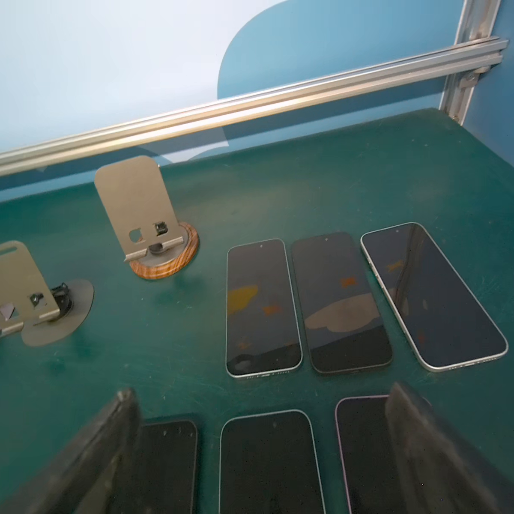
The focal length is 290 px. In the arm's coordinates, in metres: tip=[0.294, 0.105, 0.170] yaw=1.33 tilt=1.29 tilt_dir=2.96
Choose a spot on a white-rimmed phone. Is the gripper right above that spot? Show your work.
White-rimmed phone: pixel (454, 334)
Going straight down, the gripper lands at: (296, 486)
Error right in the picture: about 0.144 m
Error up in the picture: about 0.090 m
Picture right, in the arm's axes = (cos(yaw), sin(yaw)) = (cos(1.33), sin(1.33)) = (0.238, 0.971)
Picture up, in the arm's axes = (-sin(yaw), cos(yaw)) = (-0.971, 0.238)
Move = error right * picture right + error up * picture up = 0.144 * (0.238, 0.971) + 0.090 * (-0.971, 0.238) = (-0.053, 0.161) m
New position = tip + move = (0.294, 0.105) + (-0.053, 0.161) = (0.241, 0.266) m
Length of the move = sqrt((-0.053)^2 + 0.161^2) = 0.169 m
Lined up (within 0.02 m)? 0.169 >= 0.02, so no
